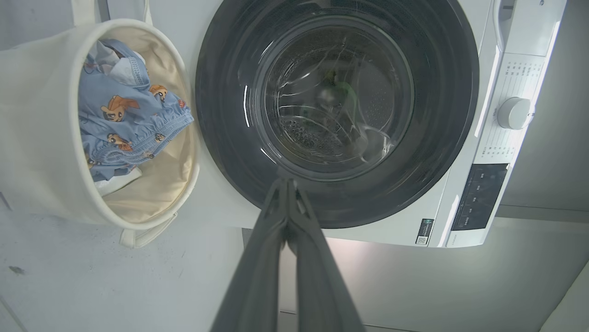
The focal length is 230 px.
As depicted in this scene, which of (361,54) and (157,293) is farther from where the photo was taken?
(157,293)

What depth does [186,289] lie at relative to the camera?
2.824 feet

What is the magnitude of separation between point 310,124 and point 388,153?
6.60 inches

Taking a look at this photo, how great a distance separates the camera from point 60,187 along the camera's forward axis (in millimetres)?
257

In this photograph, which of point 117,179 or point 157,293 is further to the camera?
point 157,293

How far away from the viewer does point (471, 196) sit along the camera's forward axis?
0.47m

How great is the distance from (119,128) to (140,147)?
41 millimetres

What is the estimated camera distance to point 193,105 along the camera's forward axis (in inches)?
17.83

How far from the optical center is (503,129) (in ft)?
1.34

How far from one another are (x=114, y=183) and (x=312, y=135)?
0.39 metres

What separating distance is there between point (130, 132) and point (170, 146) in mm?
154

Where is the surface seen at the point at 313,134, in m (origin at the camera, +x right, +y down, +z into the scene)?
(0.041, -0.060, 0.487)

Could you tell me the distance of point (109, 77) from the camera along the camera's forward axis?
0.27 m

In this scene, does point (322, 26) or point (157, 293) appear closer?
point (322, 26)

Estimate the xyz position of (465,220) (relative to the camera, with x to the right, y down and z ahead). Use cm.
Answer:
(38.1, 12.8, 49.0)

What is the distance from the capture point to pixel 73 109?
0.730ft

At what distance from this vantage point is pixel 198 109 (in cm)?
42.8

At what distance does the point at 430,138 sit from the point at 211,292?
114.0cm

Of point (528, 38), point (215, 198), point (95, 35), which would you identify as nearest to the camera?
point (95, 35)

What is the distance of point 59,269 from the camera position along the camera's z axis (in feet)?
1.33

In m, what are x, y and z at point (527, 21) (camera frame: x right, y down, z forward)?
(0.372, -0.226, 0.331)

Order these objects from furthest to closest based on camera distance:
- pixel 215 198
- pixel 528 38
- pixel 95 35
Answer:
pixel 215 198
pixel 528 38
pixel 95 35

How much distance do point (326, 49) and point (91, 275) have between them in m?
0.69
